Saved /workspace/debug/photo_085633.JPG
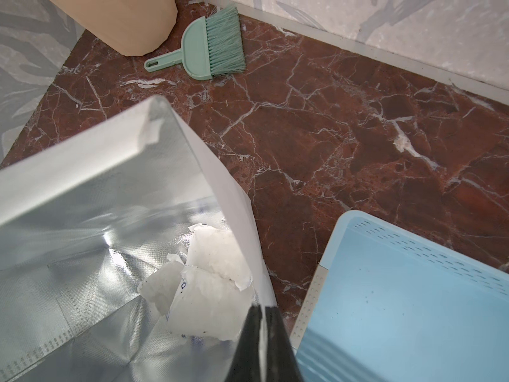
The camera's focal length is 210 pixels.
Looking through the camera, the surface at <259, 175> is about 0.340 m away.
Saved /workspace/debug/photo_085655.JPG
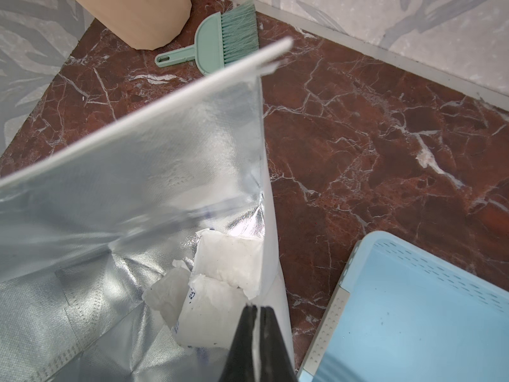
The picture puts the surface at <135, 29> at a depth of 0.361 m.
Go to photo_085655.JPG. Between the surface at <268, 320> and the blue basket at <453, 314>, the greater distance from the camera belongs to the blue basket at <453, 314>.
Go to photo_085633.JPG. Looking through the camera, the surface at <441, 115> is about 0.296 m away.
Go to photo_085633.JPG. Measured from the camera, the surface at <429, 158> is 0.290 m away.
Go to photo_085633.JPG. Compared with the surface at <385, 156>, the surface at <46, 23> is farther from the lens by 0.186 m.
